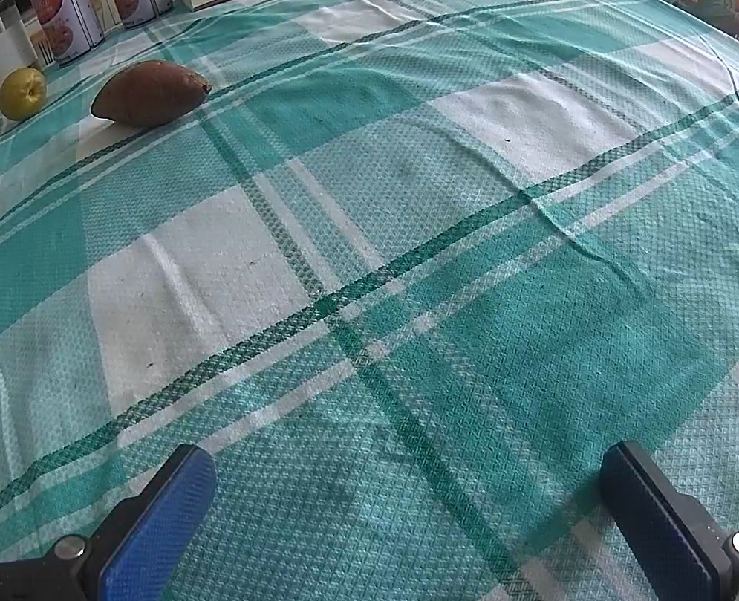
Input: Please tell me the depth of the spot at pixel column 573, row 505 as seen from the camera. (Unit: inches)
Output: 3.8 inches
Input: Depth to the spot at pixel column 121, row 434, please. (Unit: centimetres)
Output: 12.2 centimetres
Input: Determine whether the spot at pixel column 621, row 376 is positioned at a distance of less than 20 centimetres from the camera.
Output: yes
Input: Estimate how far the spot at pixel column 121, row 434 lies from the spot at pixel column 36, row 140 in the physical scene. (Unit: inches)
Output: 10.9 inches
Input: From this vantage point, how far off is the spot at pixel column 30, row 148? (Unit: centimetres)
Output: 25.7 centimetres
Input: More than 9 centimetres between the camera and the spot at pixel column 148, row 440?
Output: yes
